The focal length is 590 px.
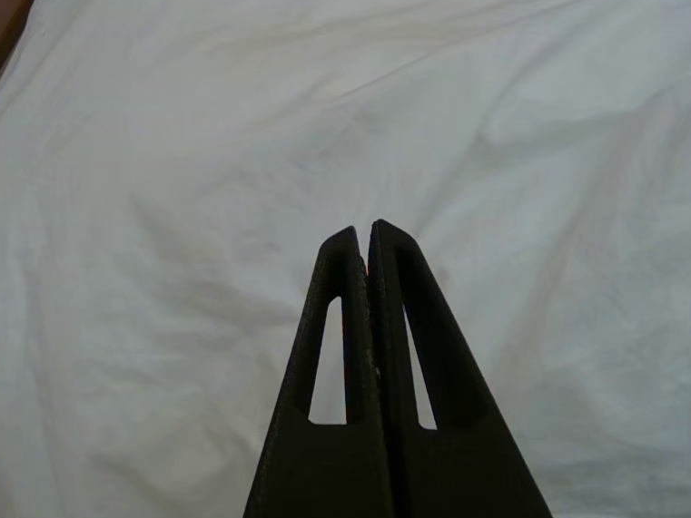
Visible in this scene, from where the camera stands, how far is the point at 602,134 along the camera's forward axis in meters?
0.286

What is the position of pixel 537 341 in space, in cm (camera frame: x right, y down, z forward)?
(8.2, 3.5, 26.0)

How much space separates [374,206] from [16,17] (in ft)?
5.723

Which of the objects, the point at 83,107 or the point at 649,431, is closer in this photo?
the point at 649,431

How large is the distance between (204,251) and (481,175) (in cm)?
13.9

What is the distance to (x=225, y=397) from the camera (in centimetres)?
30.0

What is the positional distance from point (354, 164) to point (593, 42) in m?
0.135

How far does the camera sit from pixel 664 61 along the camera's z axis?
0.298m

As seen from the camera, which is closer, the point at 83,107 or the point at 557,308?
the point at 557,308

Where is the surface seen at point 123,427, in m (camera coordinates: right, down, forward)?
(-0.118, 0.090, 0.308)

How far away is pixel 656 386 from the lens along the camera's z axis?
0.242m

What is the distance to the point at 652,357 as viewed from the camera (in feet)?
0.797

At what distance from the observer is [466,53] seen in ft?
0.934

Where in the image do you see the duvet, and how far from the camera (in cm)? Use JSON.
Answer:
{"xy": [367, 118], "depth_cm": 28.2}

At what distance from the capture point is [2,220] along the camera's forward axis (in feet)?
1.146

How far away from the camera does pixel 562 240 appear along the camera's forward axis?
0.272 metres

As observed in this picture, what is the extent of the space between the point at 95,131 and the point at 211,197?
0.093 metres
